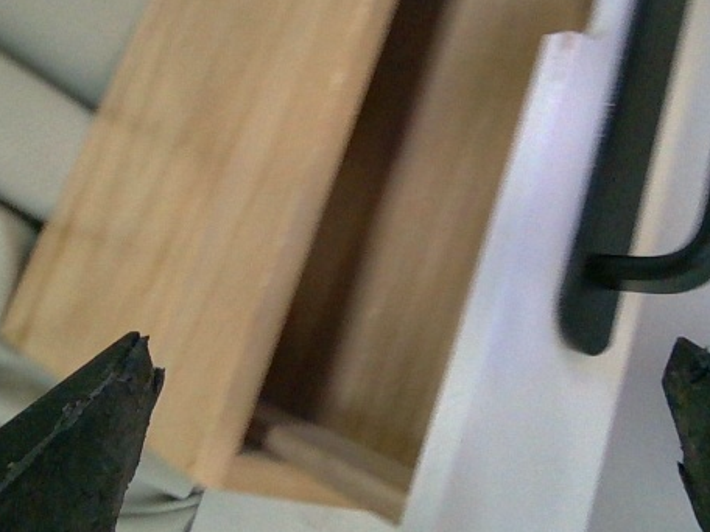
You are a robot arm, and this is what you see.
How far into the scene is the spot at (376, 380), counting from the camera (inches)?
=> Roughly 10.0 inches.
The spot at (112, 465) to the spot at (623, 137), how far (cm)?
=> Roughly 15.2 centimeters.
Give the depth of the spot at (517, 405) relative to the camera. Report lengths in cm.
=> Roughly 15.8 centimeters.
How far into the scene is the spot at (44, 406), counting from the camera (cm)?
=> Roughly 7.7 centimeters.
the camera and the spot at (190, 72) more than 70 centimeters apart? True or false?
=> False.
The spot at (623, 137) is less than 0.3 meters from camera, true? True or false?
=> True.
